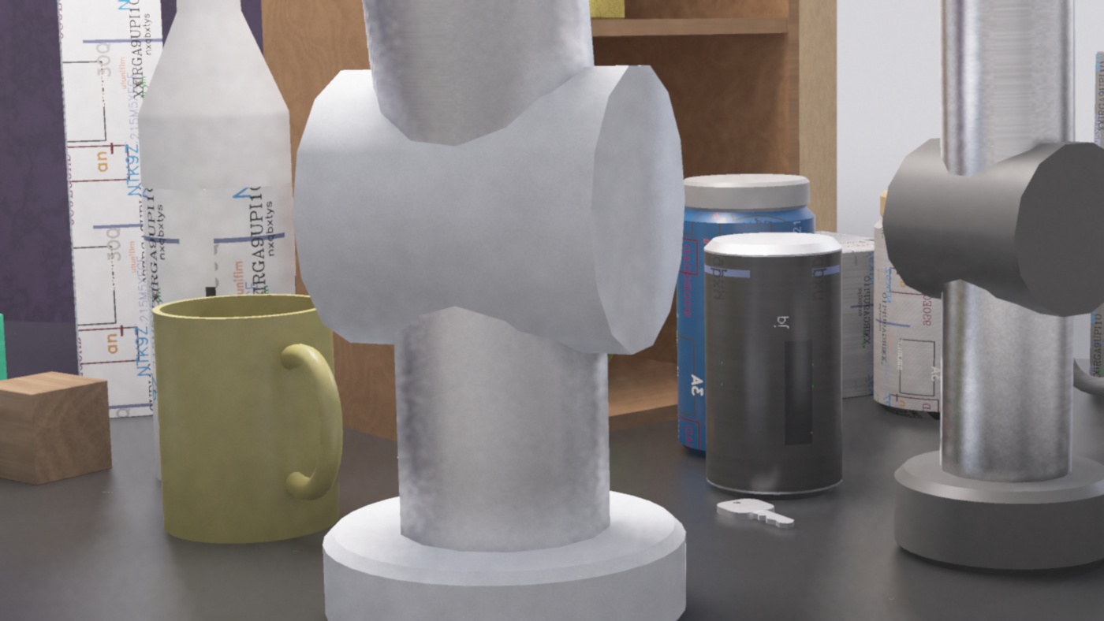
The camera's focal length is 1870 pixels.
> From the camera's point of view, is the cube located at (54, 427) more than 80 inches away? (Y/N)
N
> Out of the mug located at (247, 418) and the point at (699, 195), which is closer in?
the mug located at (247, 418)
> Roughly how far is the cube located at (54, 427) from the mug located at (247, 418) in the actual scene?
approx. 7.1 inches
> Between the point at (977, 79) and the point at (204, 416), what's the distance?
approx. 14.2 inches
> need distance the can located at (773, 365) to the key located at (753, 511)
approx. 2.8 inches
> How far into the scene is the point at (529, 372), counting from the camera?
approx. 26.3 inches
